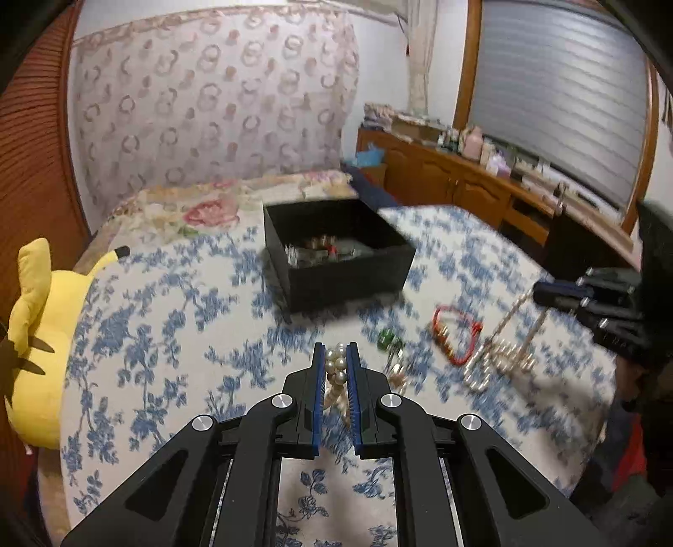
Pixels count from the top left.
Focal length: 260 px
1. From where the camera stands, is the point at x=404, y=250 or the point at x=310, y=153 closer?
The point at x=404, y=250 is nearer the lens.
2. From where the camera stands, is the blue-flowered tablecloth @ x=176, y=336 or the point at x=433, y=332 closer?
The blue-flowered tablecloth @ x=176, y=336 is nearer the lens.
3. From where the camera stands, is the point at x=184, y=260 or the point at x=243, y=83 closer?
The point at x=184, y=260 is nearer the lens.
4. From where the camera stands, is the point at x=193, y=93 or the point at x=165, y=172 closer?
The point at x=193, y=93 is nearer the lens.
5. Judging from the image, how far is the blue-flowered tablecloth @ x=176, y=336 from the point at x=310, y=153? Measure in cm.
~214.1 cm
